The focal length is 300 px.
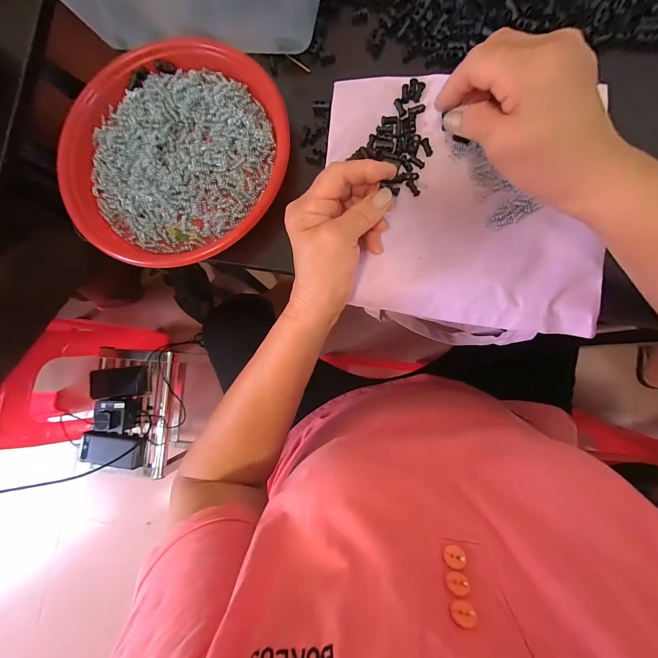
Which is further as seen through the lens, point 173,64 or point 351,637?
point 173,64

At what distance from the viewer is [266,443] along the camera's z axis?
11.86 inches

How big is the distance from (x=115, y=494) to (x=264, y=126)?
1.82m

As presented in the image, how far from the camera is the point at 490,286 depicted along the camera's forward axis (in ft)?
0.89

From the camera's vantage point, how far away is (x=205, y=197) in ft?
1.03

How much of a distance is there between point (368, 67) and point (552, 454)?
15.93 inches

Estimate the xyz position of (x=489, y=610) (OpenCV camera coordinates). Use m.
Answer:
(0.082, 0.144, 0.154)

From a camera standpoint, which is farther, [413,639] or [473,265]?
[473,265]

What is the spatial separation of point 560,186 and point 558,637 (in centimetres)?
25.6

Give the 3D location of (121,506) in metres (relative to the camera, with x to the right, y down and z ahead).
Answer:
(-1.003, 0.856, 1.452)

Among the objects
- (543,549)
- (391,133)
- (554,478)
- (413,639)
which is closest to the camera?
(413,639)

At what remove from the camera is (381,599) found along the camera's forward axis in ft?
0.52

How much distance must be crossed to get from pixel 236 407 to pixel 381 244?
210 mm

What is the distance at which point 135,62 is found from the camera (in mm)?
324

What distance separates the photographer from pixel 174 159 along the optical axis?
316mm

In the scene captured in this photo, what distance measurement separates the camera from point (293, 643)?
15.1cm

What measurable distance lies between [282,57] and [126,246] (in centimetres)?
26.3

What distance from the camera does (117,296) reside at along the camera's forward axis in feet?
3.20

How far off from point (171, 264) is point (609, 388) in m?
1.37

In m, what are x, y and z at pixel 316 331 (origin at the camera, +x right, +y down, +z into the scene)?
(-0.011, 0.002, 0.264)

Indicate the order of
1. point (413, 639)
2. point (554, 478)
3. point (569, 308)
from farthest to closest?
1. point (569, 308)
2. point (554, 478)
3. point (413, 639)

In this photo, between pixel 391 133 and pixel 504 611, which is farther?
pixel 391 133

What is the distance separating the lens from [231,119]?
311 mm
